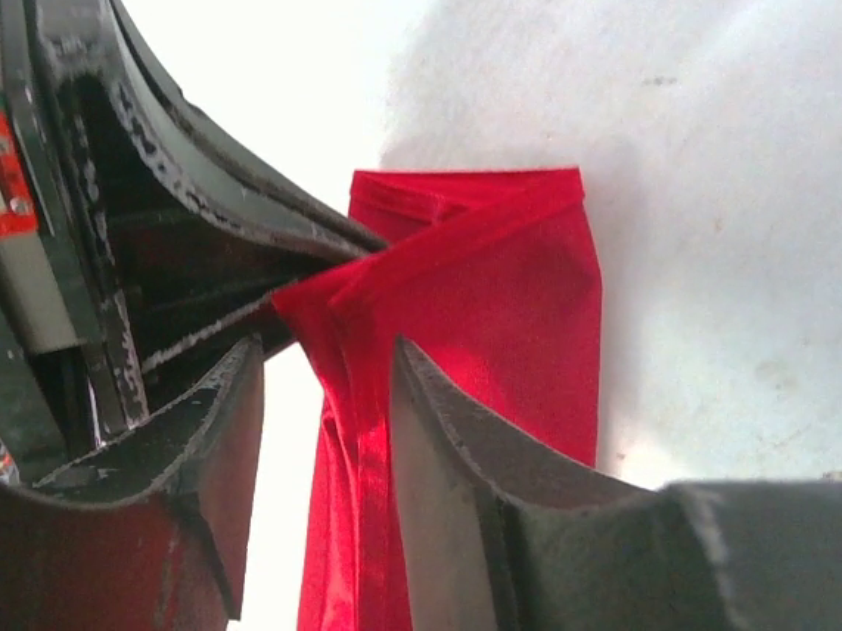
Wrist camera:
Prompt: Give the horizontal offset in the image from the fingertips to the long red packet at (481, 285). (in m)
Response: Right by 0.04 metres.

